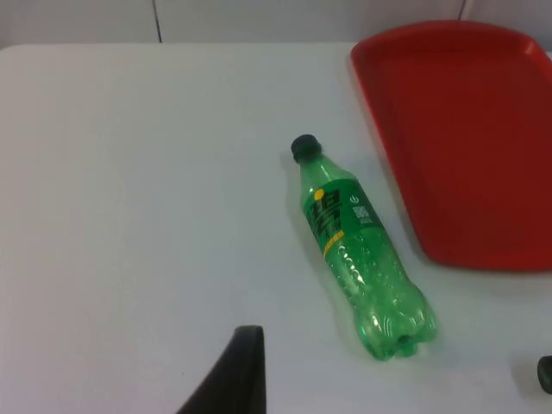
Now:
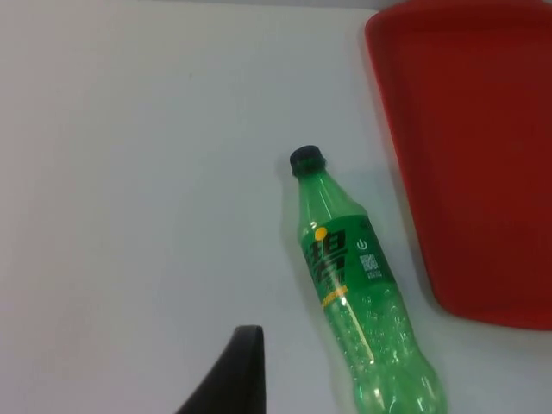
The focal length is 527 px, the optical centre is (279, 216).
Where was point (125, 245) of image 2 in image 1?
[155, 222]
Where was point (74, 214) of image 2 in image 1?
[112, 200]
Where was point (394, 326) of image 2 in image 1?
[385, 258]
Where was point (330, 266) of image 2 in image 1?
[328, 218]
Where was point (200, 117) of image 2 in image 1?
[215, 126]
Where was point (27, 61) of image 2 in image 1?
[71, 92]
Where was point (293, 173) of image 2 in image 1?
[295, 158]
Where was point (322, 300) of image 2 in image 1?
[323, 249]
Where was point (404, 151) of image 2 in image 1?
[389, 142]
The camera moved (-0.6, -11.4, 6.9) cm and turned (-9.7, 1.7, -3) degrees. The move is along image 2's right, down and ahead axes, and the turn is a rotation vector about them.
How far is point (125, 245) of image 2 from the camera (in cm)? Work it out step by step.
Match in image 1: (155, 222)
Lens distortion: small
Without the rotation = (155, 222) rotated by (9.7, -1.7, 3) degrees = (139, 125)
Shift in y = 125 - 245 = -120 px
Pixels from centre = 125 - 216 = -91 px
Depth = (focal length * move down - pixels from centre * move ahead) / shift = (527 * (-11.4) - (-91) * 6.9) / (-120) = (-6007.8 - (-627.9)) / (-120) = -5379.9 / (-120) = 44.8 cm
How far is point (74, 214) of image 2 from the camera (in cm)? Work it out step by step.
Match in image 1: (112, 200)
Lens distortion: small
Without the rotation = (112, 200) rotated by (9.7, -1.7, 3) degrees = (94, 99)
Shift in y = 99 - 214 = -115 px
Pixels from centre = 99 - 216 = -117 px
Depth = (focal length * move down - pixels from centre * move ahead) / shift = (527 * (-11.4) - (-117) * 6.9) / (-115) = (-6007.8 - (-807.3)) / (-115) = -5200.5 / (-115) = 45.2 cm
